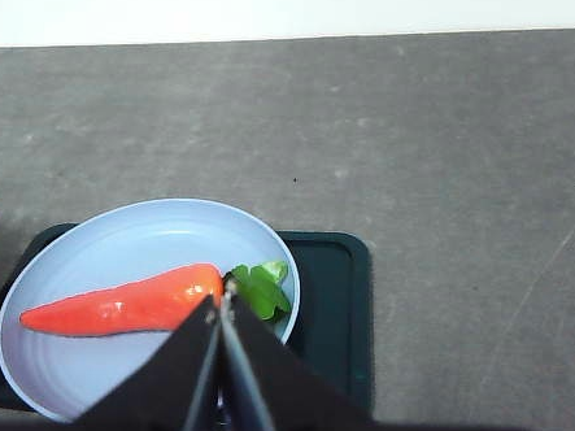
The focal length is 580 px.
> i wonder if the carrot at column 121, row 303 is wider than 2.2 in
Nope.
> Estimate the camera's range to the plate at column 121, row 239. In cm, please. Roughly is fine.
Approximately 46 cm.
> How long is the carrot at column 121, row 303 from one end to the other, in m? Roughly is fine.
Approximately 0.12 m.
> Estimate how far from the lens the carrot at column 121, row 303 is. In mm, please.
Approximately 381 mm.
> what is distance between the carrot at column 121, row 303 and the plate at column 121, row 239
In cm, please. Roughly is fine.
Approximately 9 cm.
